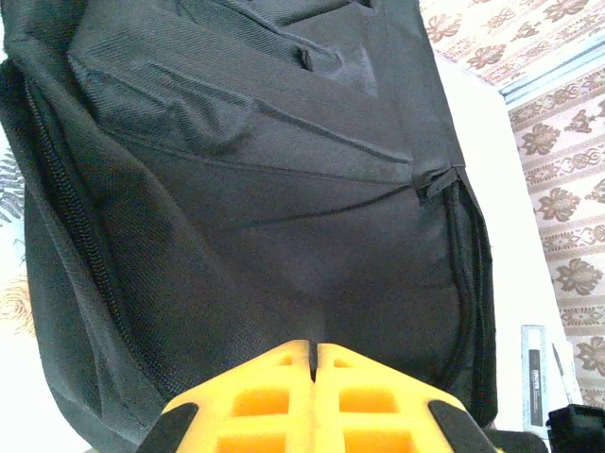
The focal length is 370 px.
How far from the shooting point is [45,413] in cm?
20.4

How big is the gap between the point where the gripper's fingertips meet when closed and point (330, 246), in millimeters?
160

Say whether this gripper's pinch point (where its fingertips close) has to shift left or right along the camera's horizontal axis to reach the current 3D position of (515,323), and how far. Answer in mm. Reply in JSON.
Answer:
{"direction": "right", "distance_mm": 307}

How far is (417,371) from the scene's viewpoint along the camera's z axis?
26.2 centimetres

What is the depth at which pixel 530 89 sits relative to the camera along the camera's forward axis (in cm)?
75.1

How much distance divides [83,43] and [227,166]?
93 millimetres

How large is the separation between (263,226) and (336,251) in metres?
0.056

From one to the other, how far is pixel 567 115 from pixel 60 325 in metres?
0.868

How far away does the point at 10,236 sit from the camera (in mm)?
215

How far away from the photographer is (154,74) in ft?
0.652

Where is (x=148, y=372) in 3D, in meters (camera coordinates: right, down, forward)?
(-0.060, 0.055, 0.139)

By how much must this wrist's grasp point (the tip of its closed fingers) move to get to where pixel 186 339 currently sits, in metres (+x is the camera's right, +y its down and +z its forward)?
(-0.051, 0.012, 0.058)

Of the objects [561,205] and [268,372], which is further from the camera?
[561,205]

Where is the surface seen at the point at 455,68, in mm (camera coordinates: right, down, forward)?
(263, -280, 643)

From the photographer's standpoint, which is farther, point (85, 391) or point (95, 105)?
point (95, 105)

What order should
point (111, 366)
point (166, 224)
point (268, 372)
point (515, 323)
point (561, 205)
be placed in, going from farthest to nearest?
point (561, 205), point (515, 323), point (166, 224), point (111, 366), point (268, 372)

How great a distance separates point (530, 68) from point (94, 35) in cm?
81.6

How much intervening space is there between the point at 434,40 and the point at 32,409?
707mm

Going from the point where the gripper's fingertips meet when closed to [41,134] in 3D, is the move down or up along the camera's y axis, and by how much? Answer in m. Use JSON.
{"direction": "up", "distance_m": 0.072}

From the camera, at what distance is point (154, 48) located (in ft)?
0.660

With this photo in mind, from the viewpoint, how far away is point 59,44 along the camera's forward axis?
6.69 inches

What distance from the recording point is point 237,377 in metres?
0.073

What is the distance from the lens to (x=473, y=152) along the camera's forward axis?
1.960ft

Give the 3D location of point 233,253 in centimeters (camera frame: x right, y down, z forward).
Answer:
(-4.1, 1.5, 20.8)

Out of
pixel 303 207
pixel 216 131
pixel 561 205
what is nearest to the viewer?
pixel 216 131

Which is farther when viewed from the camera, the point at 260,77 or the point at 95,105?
the point at 260,77

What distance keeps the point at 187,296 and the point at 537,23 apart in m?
0.736
